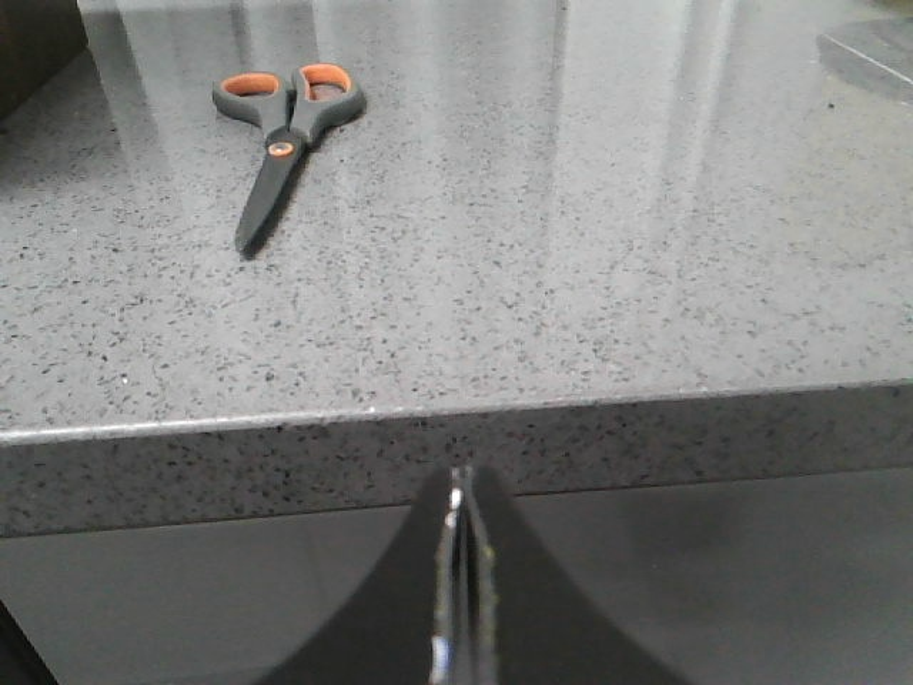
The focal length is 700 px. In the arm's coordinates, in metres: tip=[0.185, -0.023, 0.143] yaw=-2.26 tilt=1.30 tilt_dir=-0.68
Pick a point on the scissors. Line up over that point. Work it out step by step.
Scissors: at (287, 103)
Going straight down, the gripper lands at: (473, 652)
Error right in the picture ≈ -0.087 m
Error up in the picture ≈ 0.291 m
Picture right, in the arm's axes = (cos(yaw), sin(yaw)) = (cos(-2.26), sin(-2.26)) = (-0.636, -0.772)
Picture up, in the arm's axes = (-sin(yaw), cos(yaw)) = (0.772, -0.636)
Move = error right × picture right + error up × picture up = -0.087 × (-0.636, -0.772) + 0.291 × (0.772, -0.636) = (0.280, -0.118) m
Goal = tip + move = (0.185, -0.023) + (0.280, -0.118) = (0.465, -0.141) m
Length of the move = √(0.280² + (-0.118)²) = 0.304 m
Lined up to begin with (within 0.02 m)? 0.304 ≥ 0.02, so no
